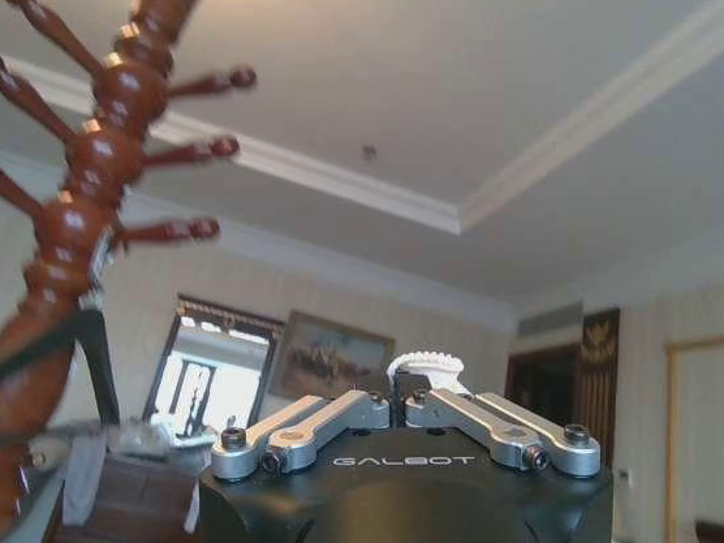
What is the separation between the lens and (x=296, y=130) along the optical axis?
2656 millimetres

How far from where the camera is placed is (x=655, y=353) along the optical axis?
2.716 metres

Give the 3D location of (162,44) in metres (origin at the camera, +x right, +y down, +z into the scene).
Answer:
(-0.251, -0.284, 0.635)

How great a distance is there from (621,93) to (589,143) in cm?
23.6

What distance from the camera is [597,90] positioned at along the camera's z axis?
76.97 inches

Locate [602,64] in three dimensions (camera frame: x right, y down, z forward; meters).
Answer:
(0.866, -0.747, 1.832)

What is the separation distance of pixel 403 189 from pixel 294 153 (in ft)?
2.162

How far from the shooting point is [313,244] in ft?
12.435

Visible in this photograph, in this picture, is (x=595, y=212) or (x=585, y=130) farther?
(x=595, y=212)

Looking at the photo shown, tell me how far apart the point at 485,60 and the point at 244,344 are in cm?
242.1

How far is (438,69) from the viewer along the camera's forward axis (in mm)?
2030

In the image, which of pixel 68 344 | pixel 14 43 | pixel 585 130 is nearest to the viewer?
pixel 68 344

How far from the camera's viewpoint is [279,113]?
2.549 meters

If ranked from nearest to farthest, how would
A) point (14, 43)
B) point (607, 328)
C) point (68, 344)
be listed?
1. point (68, 344)
2. point (14, 43)
3. point (607, 328)

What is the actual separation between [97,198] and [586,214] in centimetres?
250.8

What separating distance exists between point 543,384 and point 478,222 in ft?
5.296

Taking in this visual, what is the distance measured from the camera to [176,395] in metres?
3.312

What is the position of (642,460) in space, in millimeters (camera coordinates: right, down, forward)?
(1421, 957, 2594)

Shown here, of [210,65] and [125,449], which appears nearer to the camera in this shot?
[210,65]

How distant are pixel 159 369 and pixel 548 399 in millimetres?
2721

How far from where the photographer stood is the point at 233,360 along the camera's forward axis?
3480 mm

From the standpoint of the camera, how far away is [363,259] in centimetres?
387.4

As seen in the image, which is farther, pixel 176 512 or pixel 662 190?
pixel 176 512
